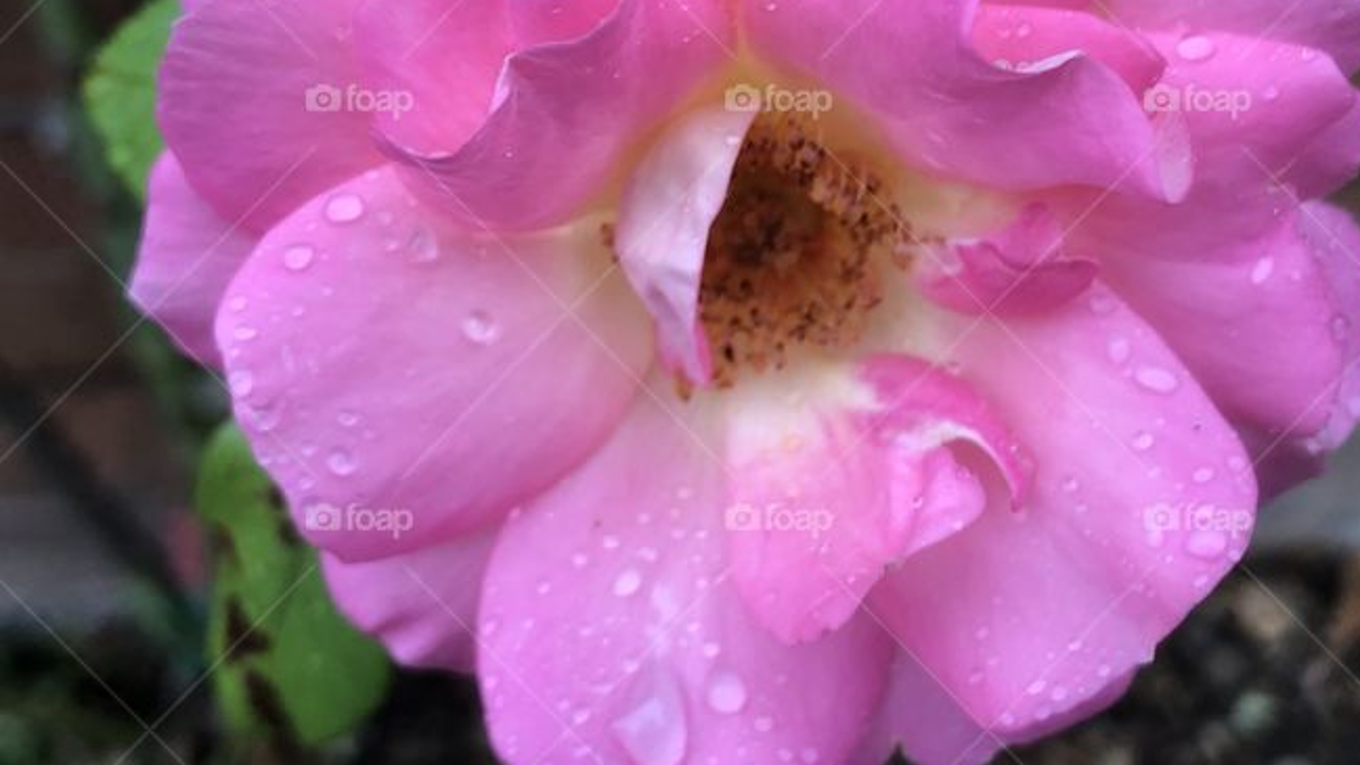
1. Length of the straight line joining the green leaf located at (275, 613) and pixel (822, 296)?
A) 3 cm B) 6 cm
B
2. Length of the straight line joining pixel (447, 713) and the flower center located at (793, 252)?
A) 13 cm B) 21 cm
A
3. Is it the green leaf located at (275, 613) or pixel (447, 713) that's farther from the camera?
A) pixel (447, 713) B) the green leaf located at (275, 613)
A
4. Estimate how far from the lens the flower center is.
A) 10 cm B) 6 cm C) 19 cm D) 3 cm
C
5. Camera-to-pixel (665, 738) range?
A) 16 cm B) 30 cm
A
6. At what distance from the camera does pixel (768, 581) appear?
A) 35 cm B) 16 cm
B
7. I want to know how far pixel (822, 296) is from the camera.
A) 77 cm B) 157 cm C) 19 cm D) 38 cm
C
